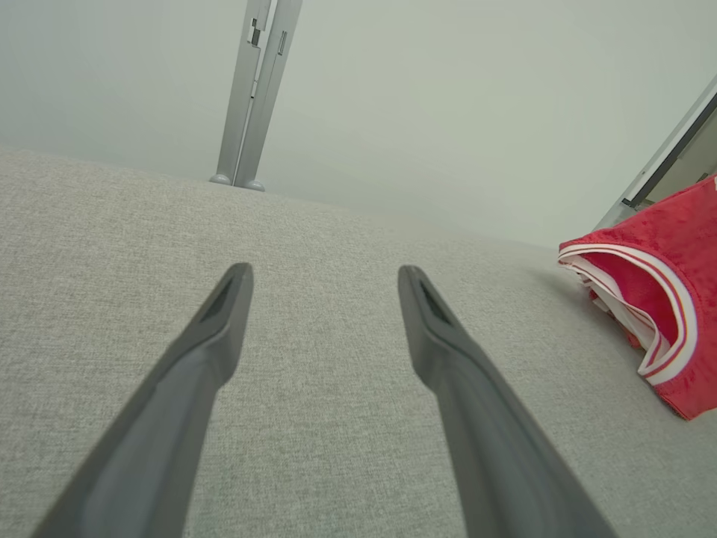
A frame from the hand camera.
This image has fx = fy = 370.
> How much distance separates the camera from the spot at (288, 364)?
Estimated at 8.1 inches.
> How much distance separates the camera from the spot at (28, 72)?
Estimated at 18.0 inches.
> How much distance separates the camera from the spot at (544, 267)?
Estimated at 20.0 inches.
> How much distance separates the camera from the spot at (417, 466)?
Estimated at 7.6 inches.
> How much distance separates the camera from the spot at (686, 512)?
Estimated at 10.0 inches.
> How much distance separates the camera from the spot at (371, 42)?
Estimated at 23.6 inches.
